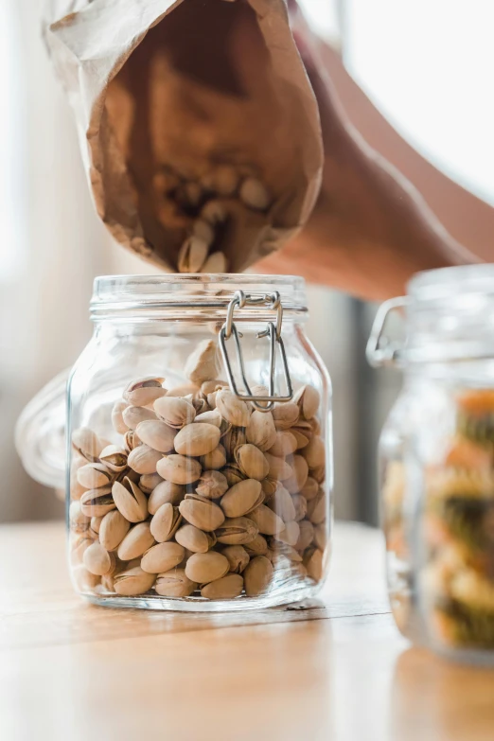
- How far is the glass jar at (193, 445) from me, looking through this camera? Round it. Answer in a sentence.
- Measured from the camera, the glass jar at (193, 445) is 60 cm away.
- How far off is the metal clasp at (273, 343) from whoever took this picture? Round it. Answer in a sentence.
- From the viewpoint of this photo, the metal clasp at (273, 343) is 63 cm away.
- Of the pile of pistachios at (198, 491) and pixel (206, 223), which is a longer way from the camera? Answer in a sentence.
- When the pile of pistachios at (198, 491) and pixel (206, 223) are compared by camera distance, the farther is pixel (206, 223).
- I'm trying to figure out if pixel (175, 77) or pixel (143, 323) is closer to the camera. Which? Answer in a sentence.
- Out of pixel (175, 77) and pixel (143, 323), closest to the camera is pixel (143, 323).
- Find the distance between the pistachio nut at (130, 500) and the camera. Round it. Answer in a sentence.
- The distance between the lens and the pistachio nut at (130, 500) is 61 cm.
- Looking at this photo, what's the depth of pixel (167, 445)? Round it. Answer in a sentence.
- The image puts pixel (167, 445) at a depth of 61 cm.
